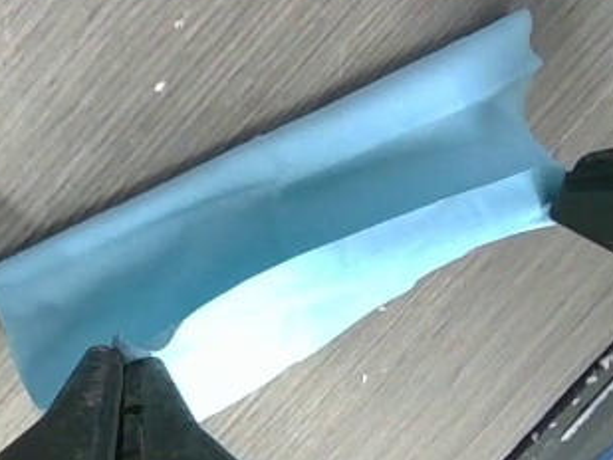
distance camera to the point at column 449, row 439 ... 295mm
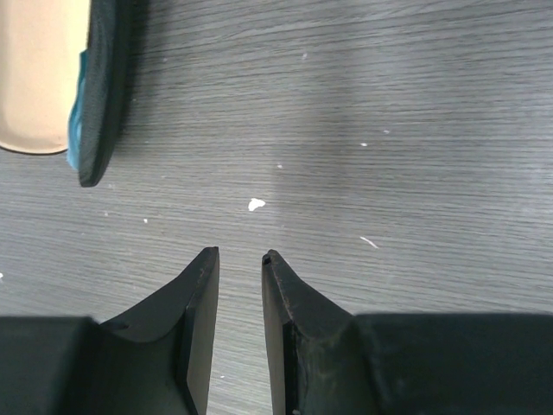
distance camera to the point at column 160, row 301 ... 89mm
